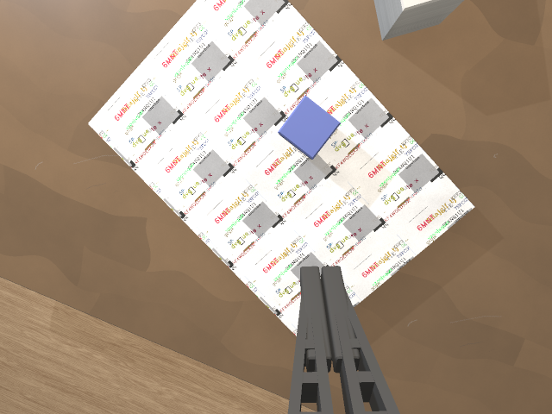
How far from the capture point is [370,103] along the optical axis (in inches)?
8.51

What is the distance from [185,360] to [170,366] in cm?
6.8

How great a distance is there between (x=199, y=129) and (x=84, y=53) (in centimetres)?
11.2

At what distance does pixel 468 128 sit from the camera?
0.766 feet

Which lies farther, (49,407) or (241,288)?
(49,407)

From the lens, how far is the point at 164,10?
0.236 metres

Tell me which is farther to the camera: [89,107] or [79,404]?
[79,404]

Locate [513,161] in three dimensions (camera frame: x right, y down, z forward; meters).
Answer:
(0.172, -0.033, 0.235)

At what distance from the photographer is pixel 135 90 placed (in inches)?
8.89

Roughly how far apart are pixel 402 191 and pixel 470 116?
0.076 meters

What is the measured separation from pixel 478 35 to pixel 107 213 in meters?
0.306

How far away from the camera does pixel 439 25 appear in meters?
0.225

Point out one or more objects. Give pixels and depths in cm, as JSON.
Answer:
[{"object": "block", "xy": [309, 128], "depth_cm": 19.5}, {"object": "book", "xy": [257, 179], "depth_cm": 22.9}]

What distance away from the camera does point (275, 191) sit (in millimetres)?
229

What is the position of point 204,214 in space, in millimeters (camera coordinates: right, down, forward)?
(-52, 5, 235)

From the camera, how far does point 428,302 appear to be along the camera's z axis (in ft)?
0.834

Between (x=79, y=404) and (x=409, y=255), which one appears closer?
(x=409, y=255)

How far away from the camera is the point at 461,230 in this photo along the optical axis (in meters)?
0.244
